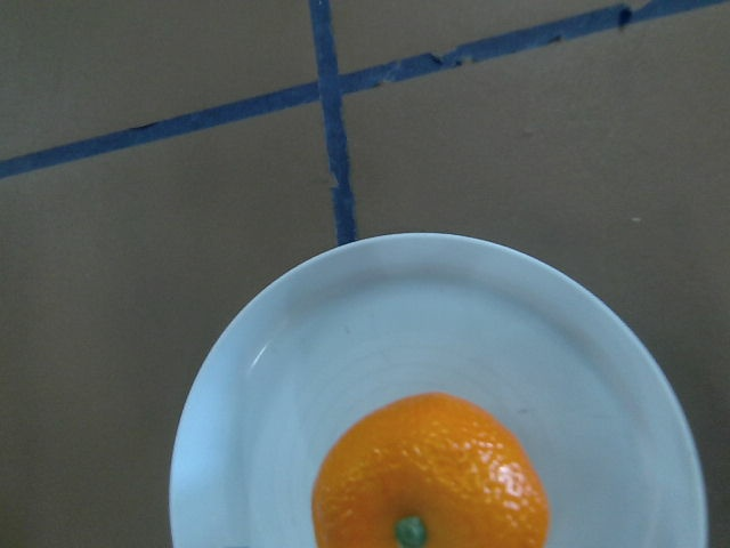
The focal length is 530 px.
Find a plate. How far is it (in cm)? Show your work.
Location: (386, 319)
Edges: (191, 391), (671, 391)
Size in pixels = 671 - 191 = 480 px
Real size ≈ 17.7 cm
Distance = focal length * real size / size in pixels = 530 * 17.7 / 480 = 19.5 cm
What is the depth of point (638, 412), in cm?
18.3
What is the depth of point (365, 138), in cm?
23.5
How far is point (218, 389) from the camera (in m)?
0.216
